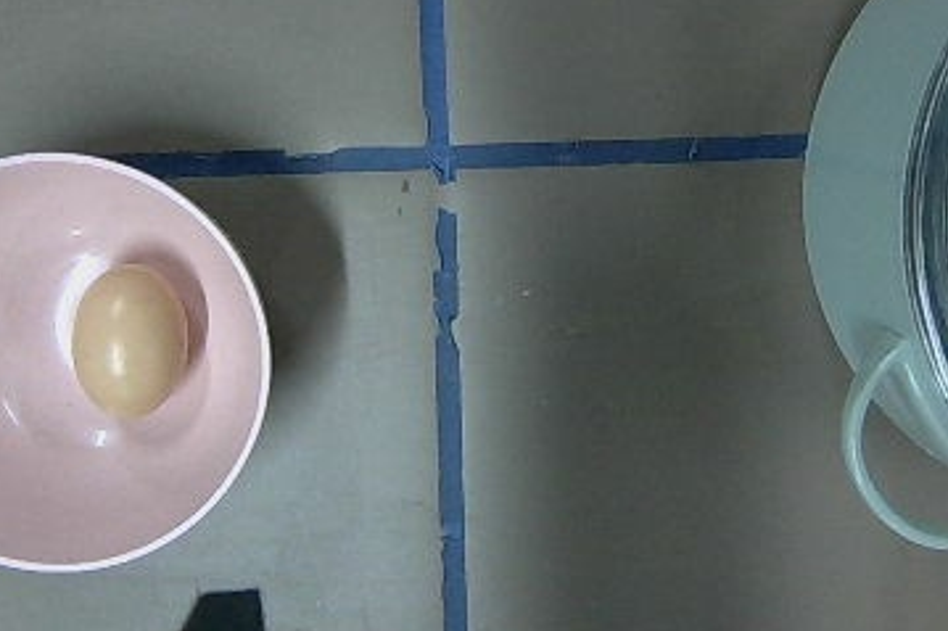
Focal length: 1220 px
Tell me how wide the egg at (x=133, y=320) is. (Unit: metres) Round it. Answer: 0.04 metres
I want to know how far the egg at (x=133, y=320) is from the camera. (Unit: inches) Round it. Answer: 18 inches
